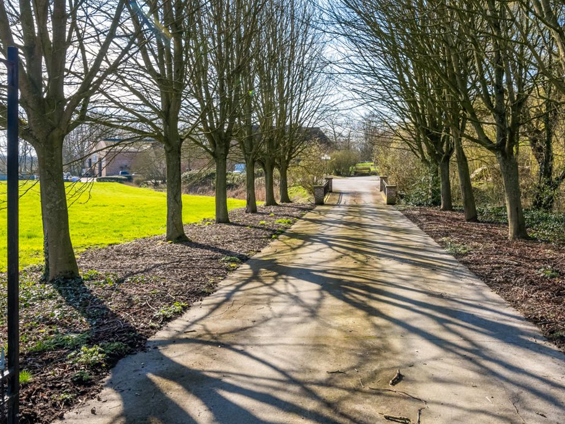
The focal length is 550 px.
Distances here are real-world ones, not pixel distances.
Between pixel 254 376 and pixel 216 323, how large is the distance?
1.78m

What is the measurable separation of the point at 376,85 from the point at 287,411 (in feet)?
53.7

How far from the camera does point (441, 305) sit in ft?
22.9

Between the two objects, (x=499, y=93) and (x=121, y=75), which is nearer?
(x=121, y=75)

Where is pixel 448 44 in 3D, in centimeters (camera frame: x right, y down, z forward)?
(370, -372, 1173)

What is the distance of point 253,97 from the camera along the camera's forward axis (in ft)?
67.5

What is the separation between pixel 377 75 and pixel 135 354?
14213 millimetres

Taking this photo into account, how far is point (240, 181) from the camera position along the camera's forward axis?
142 ft

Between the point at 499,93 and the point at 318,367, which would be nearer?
the point at 318,367

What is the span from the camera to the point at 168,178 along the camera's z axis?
1370 centimetres

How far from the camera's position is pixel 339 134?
35458mm

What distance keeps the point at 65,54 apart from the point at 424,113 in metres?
13.0

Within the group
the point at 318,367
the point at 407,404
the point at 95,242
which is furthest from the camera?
the point at 95,242

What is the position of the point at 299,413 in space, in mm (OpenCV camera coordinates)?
(145, 1473, 4204)

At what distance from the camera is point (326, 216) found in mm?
20373

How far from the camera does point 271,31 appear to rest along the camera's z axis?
19664 millimetres

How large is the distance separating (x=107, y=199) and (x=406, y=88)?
17.2 metres

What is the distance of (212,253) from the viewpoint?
11723 mm

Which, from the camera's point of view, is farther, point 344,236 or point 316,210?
point 316,210

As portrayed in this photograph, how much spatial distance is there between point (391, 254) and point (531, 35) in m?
7.38

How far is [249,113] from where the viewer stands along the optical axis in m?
19.3

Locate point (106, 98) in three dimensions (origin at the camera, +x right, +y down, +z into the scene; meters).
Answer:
(-3.42, -2.27, 11.14)

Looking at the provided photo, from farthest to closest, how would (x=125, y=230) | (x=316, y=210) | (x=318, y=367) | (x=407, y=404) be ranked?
(x=316, y=210), (x=125, y=230), (x=318, y=367), (x=407, y=404)
